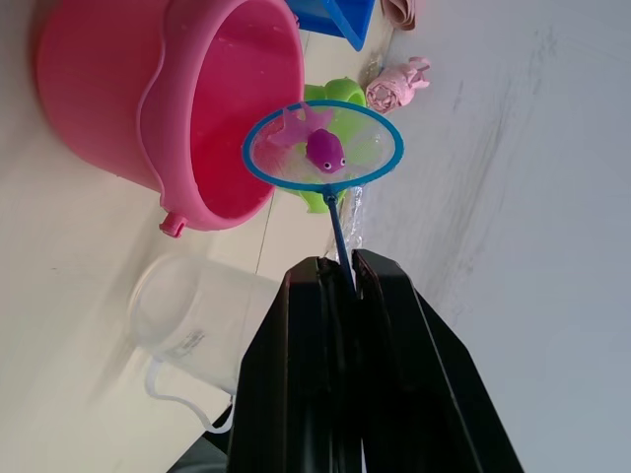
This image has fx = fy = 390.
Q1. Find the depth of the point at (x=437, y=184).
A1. approximately 31.2 inches

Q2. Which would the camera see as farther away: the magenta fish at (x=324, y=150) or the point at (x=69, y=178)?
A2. the point at (x=69, y=178)

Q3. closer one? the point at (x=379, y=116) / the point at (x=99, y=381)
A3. the point at (x=379, y=116)

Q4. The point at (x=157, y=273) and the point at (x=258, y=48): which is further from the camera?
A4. the point at (x=157, y=273)

